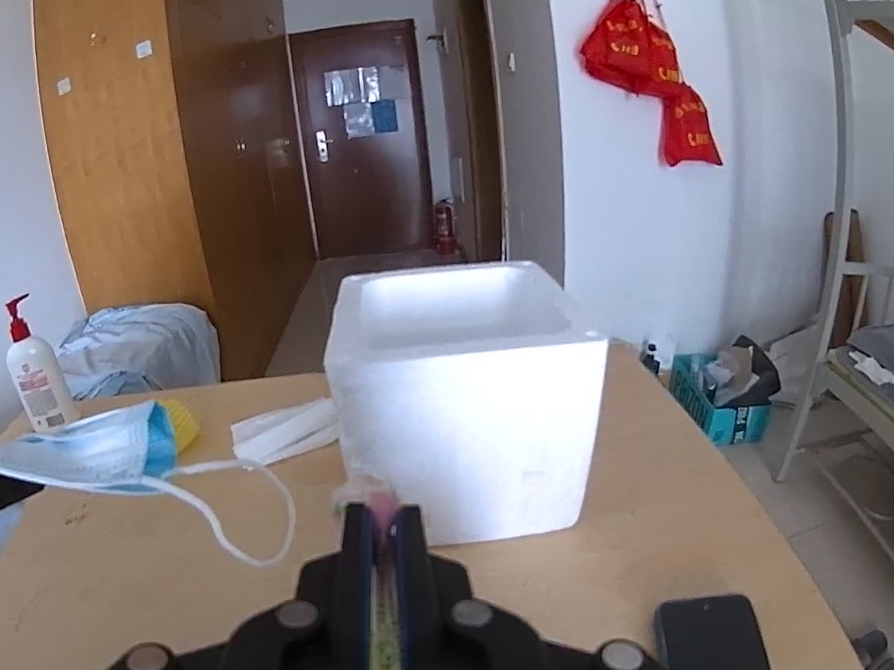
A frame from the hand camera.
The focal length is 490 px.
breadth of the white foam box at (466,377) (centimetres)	16.2
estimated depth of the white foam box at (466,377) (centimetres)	27.6
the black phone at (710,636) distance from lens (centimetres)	22.4
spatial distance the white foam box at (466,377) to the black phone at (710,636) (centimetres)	22.8
